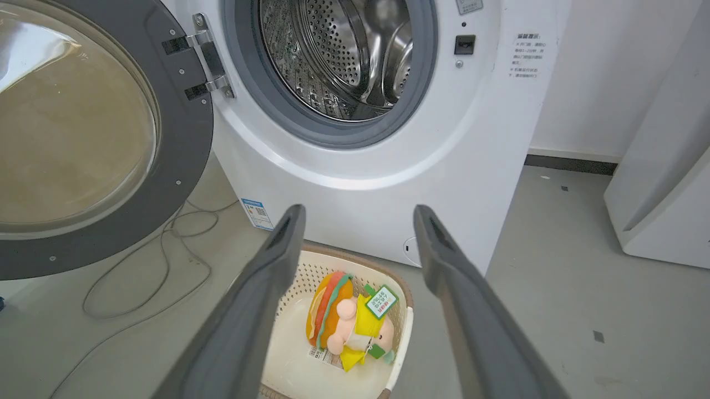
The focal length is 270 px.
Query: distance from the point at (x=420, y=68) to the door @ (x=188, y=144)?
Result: 40.6 cm
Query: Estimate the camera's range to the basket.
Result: 56.6 cm
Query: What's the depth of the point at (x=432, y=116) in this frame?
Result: 39.9 cm
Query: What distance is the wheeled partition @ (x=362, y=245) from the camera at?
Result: no wheeled partition in view
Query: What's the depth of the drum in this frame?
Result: 77.3 cm
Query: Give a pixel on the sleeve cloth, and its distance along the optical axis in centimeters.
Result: not in view
